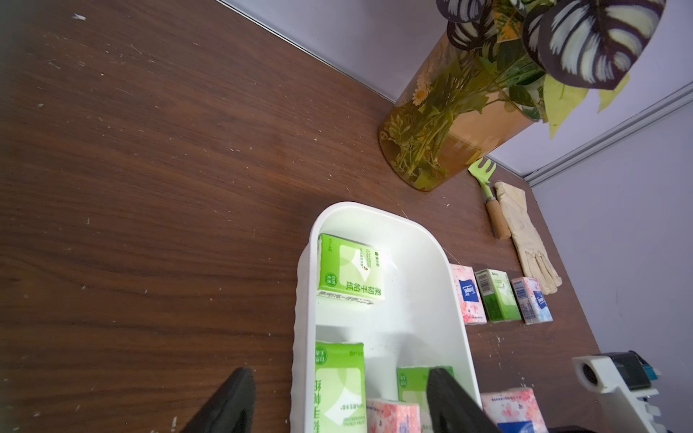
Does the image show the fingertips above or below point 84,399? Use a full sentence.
The fingertips appear above point 84,399 in the image.
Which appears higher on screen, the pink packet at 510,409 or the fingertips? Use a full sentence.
The fingertips are higher in the photo.
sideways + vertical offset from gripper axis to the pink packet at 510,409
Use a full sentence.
It's 17.0cm to the right and 17.6cm down in the gripper's frame.
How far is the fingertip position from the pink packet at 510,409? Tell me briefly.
Estimated at 26.0cm.
